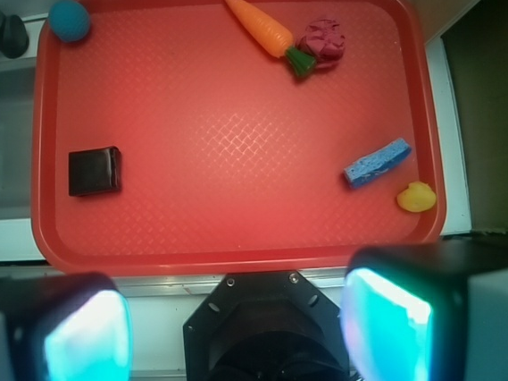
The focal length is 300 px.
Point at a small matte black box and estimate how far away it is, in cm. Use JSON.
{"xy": [94, 171], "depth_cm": 27.1}
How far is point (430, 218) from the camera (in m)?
0.273
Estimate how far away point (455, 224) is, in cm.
28.9
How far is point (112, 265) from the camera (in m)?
0.267
